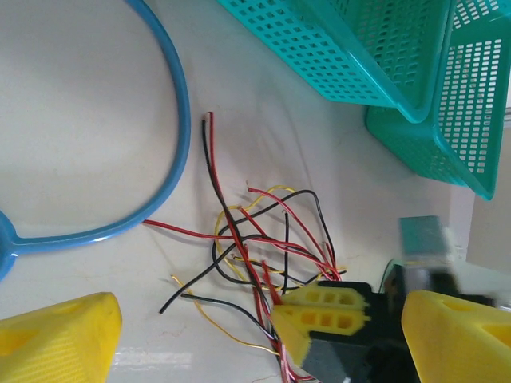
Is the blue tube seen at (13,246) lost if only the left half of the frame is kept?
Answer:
no
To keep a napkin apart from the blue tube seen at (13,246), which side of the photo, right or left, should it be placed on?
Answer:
right
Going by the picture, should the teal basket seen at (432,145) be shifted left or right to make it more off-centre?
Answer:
right
